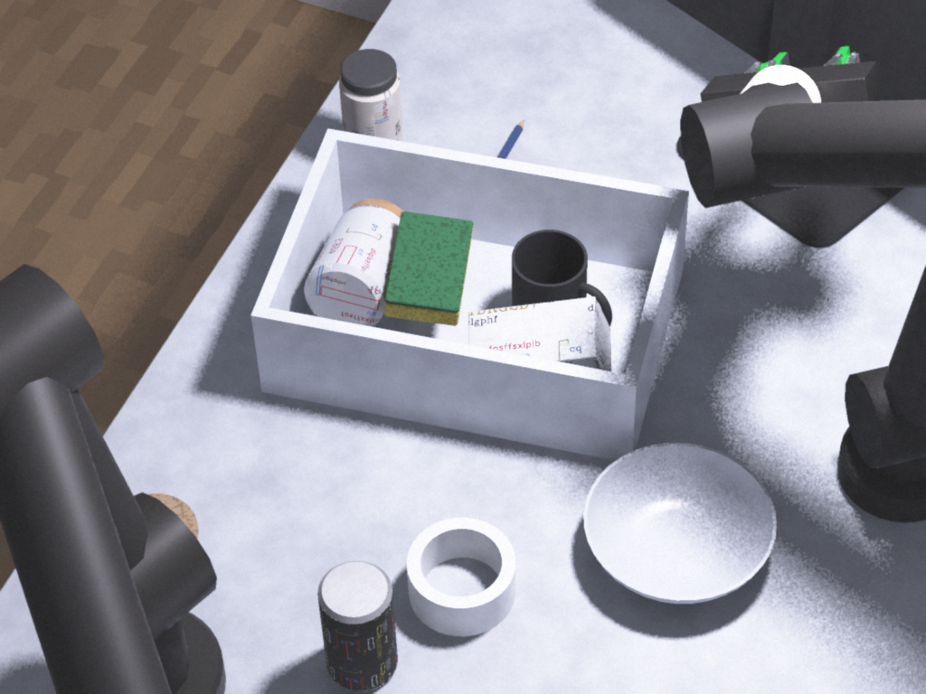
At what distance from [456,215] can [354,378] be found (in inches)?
9.85

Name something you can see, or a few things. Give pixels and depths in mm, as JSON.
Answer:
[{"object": "jar", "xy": [355, 265], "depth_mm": 2295}]

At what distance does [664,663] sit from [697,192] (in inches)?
17.22

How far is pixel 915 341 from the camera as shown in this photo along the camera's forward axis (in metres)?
2.047

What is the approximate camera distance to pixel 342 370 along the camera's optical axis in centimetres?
229.2

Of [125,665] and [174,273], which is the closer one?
[125,665]

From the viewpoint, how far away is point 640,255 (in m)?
2.427

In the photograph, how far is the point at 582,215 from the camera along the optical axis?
2.403m

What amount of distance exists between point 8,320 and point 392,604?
0.445 m

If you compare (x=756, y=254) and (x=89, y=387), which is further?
(x=89, y=387)

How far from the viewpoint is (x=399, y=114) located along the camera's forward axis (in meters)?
2.478

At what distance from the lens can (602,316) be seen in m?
2.300

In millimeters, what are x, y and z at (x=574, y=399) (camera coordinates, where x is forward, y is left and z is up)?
(2234, -107, -51)

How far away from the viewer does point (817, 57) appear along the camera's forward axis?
7.788ft

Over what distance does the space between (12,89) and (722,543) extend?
1.964 meters

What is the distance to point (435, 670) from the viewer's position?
2.144m

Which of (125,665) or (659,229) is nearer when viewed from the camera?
(125,665)

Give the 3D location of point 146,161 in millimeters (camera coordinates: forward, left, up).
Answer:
(3700, 502, 294)
